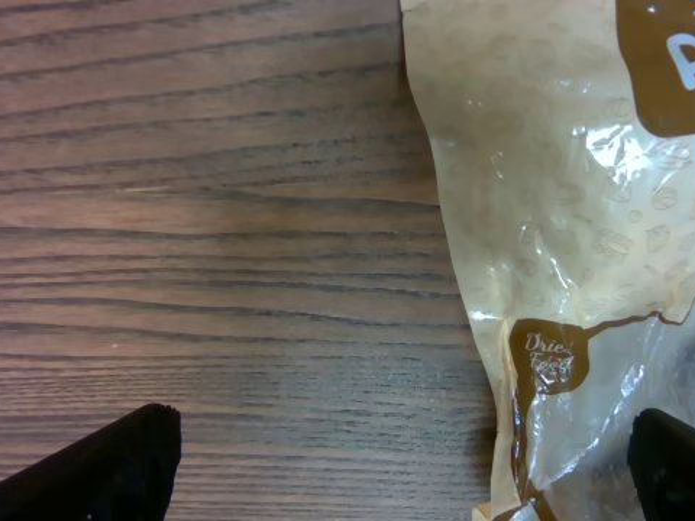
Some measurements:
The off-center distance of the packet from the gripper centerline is 4.8 cm to the right.
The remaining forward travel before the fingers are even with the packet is 2.3 cm.
